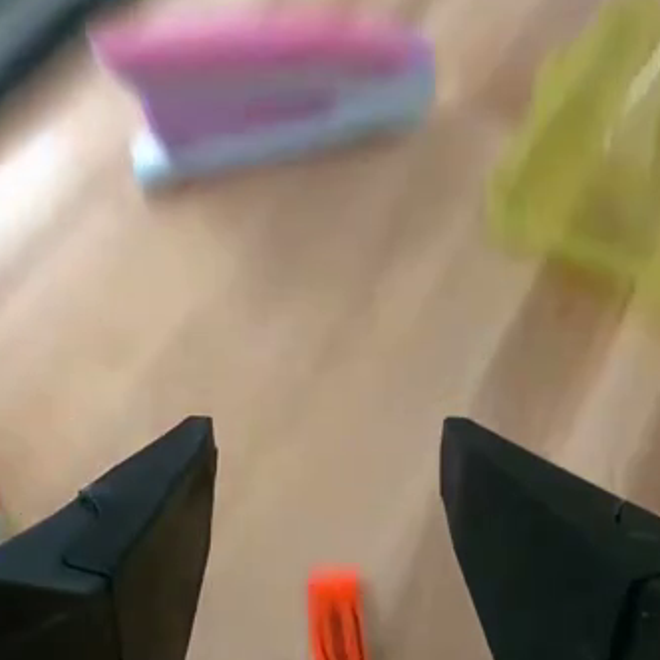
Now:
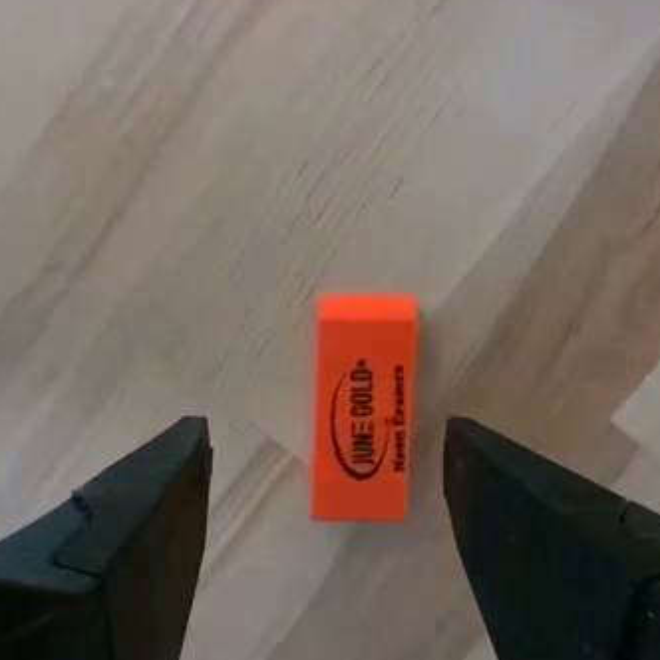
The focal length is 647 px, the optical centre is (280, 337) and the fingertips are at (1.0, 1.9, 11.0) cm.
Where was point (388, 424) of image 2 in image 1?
[354, 651]
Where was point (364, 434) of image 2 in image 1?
[341, 654]
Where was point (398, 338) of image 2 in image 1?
[351, 593]
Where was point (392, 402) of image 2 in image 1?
[354, 635]
